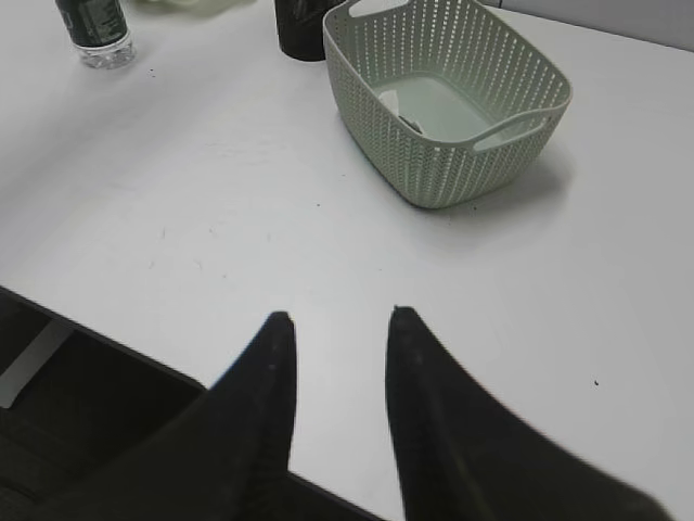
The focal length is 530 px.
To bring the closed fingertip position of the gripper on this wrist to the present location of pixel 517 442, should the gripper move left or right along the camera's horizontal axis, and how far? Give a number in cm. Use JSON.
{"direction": "right", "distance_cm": 2.3}

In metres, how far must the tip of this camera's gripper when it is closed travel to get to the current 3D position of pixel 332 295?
0.28

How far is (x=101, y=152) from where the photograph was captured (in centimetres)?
49.6

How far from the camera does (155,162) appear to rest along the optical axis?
1.601 feet

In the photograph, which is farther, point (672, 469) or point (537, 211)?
point (537, 211)

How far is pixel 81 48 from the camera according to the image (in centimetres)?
55.9

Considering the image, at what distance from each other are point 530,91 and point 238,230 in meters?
0.28

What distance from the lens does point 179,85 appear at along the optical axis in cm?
55.9

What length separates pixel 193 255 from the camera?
16.64 inches

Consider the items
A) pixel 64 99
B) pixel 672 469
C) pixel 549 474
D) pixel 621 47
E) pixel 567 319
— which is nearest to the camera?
pixel 549 474

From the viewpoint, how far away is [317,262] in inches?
16.46

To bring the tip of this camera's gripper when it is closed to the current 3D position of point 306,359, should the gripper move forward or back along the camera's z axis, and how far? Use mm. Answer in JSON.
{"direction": "forward", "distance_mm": 246}

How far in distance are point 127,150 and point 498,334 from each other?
36.7 cm

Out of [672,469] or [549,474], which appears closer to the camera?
[549,474]

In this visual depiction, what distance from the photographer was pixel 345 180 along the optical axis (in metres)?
0.47

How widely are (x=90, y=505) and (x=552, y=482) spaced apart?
1.99 inches

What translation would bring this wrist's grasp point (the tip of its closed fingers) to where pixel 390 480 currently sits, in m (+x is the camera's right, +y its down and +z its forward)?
(0.026, 0.117, 0.198)

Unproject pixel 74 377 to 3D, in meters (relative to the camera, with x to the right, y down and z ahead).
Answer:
(-0.577, 0.285, 1.127)

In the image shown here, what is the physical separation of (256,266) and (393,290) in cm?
10.8

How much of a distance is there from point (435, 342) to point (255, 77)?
1.705ft

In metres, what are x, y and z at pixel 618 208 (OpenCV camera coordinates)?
(0.228, -0.027, 0.454)

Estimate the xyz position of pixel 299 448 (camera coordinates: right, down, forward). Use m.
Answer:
(-0.030, 0.128, 0.331)

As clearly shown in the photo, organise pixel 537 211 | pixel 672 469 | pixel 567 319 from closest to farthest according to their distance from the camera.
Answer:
1. pixel 672 469
2. pixel 567 319
3. pixel 537 211

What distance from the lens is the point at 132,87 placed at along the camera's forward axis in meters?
0.56

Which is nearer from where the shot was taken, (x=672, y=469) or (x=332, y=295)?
(x=672, y=469)

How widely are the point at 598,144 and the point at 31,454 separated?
3.661 feet

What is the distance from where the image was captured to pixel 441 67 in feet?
1.82
